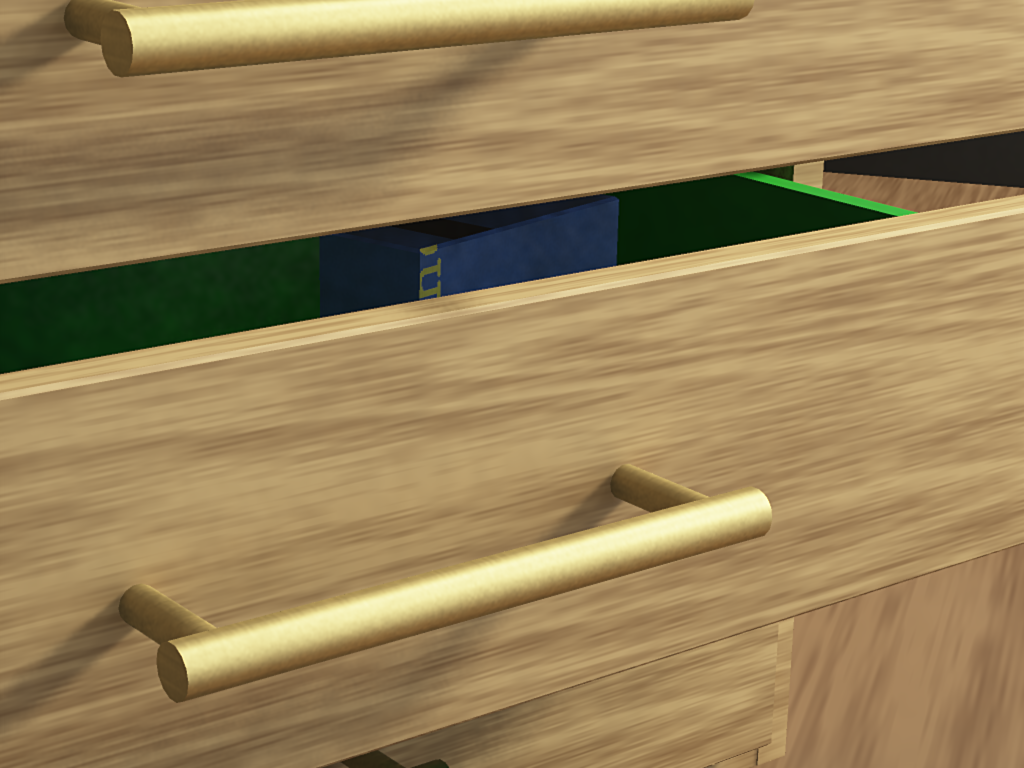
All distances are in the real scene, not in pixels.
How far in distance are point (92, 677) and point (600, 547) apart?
10.1 centimetres

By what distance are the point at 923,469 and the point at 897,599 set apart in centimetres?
32.1

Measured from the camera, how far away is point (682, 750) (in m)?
0.68

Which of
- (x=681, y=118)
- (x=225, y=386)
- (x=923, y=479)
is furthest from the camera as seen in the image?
(x=923, y=479)

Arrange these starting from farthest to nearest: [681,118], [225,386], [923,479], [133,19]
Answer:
[923,479]
[681,118]
[225,386]
[133,19]

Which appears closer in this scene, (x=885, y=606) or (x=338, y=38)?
(x=338, y=38)

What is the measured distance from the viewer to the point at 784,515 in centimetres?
52.3

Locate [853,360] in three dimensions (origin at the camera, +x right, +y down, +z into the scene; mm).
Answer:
(80, -5, 524)

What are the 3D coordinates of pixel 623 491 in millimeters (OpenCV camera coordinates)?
(24, 23, 481)

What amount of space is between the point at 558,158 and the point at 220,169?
82 millimetres

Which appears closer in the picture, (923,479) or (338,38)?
(338,38)

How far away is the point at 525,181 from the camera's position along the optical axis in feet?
1.53

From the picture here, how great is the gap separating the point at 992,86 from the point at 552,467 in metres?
0.16

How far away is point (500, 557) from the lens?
16.84 inches

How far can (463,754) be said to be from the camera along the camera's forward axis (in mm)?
626

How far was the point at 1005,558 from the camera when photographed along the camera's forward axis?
35.69 inches

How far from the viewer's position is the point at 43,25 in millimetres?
390

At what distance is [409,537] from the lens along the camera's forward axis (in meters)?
0.45

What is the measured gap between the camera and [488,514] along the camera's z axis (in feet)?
1.52

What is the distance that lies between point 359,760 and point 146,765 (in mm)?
166

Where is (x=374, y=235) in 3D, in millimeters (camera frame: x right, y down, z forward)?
(-31, -34, 512)

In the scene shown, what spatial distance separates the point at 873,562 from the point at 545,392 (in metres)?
0.12
